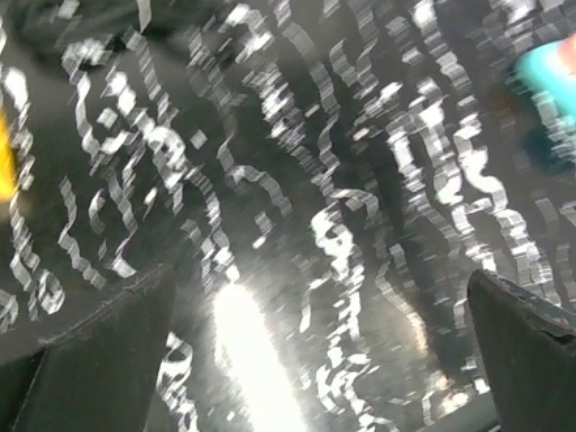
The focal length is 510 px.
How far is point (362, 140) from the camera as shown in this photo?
0.455 meters

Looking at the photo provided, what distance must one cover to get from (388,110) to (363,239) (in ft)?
0.412

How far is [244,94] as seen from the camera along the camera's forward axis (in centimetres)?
43.2

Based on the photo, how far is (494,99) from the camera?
19.88 inches

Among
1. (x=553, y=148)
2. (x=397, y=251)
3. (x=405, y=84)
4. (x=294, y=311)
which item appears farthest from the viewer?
(x=553, y=148)

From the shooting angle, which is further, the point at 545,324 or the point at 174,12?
the point at 174,12

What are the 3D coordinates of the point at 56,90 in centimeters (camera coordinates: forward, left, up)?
(39.2, 17.2, 9.4)

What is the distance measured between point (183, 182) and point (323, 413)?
0.213m

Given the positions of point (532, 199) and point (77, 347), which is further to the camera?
point (532, 199)

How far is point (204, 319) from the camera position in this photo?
1.280ft

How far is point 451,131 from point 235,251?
24.1 centimetres

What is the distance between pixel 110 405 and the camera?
0.110 meters

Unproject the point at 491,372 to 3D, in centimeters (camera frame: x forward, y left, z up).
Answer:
(13.0, -5.4, -4.1)

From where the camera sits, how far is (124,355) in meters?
0.116

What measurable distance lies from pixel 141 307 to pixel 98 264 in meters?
0.270

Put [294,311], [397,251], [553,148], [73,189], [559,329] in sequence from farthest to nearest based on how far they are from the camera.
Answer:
1. [553,148]
2. [397,251]
3. [294,311]
4. [73,189]
5. [559,329]

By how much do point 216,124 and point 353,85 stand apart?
13.3cm

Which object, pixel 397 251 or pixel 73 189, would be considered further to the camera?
pixel 397 251

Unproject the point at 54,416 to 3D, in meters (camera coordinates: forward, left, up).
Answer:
(0.088, 0.039, -0.034)

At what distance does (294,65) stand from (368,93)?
7.3cm

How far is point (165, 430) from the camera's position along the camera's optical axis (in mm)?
368

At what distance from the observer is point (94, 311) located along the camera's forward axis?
108 millimetres

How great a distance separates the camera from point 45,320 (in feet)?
0.341
